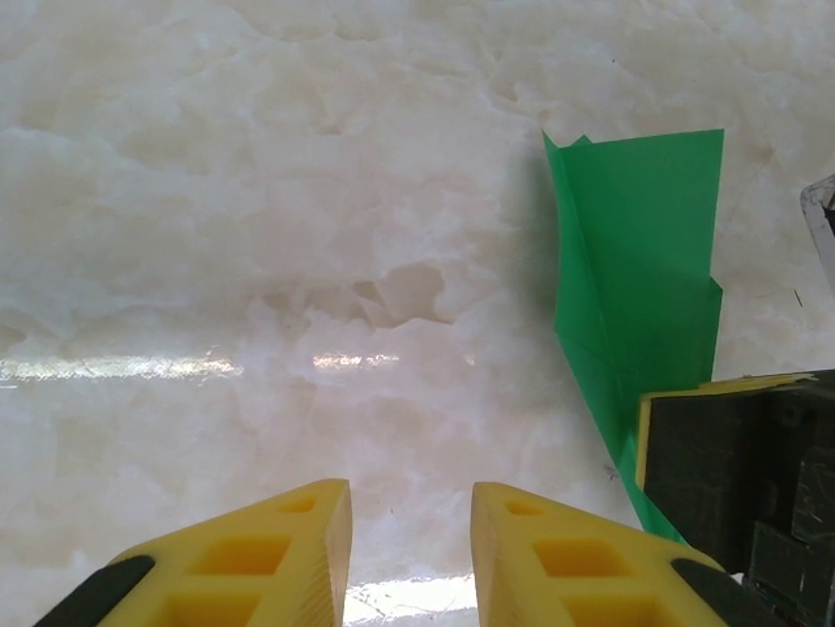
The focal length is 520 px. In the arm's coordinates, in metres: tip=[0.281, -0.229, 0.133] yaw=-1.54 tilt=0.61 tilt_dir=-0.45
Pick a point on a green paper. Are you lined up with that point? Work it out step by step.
Green paper: pixel (628, 320)
Where the gripper would land if it went straight down: (319, 424)
Offset right in the picture: about 0.123 m
Offset up in the picture: about 0.043 m
Picture right, in the arm's axes = (cos(yaw), sin(yaw)) = (cos(-1.54), sin(-1.54)) = (0.031, -1.000)
Picture up, in the arm's axes = (-sin(yaw), cos(yaw)) = (1.000, 0.031)
Move = offset right * picture right + offset up * picture up = 0.123 * (0.031, -1.000) + 0.043 * (1.000, 0.031) = (0.047, -0.122) m
Goal = tip + move = (0.281, -0.229) + (0.047, -0.122) = (0.328, -0.351) m
Length of the move = sqrt(0.047^2 + (-0.122)^2) = 0.131 m
Lined up (within 0.02 m)? 0.131 >= 0.02, so no
